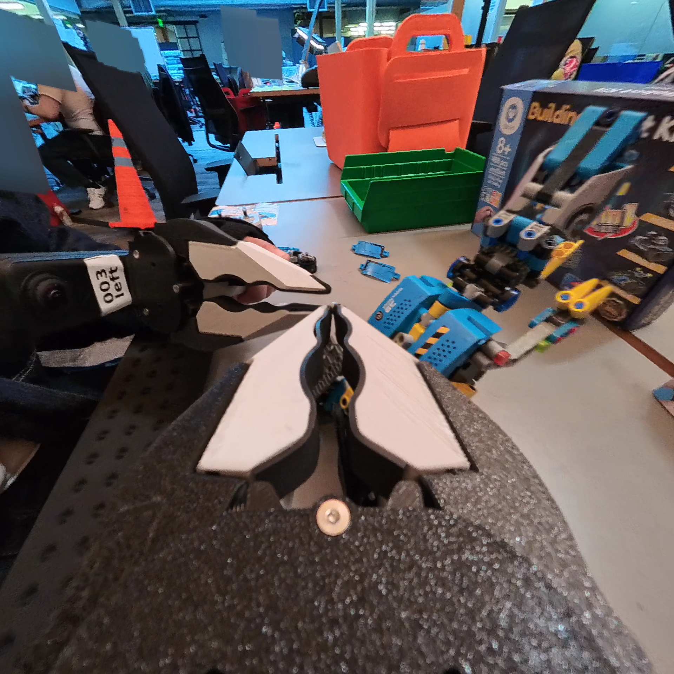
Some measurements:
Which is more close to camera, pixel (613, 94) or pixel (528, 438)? Pixel (528, 438)
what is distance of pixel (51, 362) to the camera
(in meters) 0.398 meters
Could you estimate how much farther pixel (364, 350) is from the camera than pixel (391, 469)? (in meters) 0.035 meters
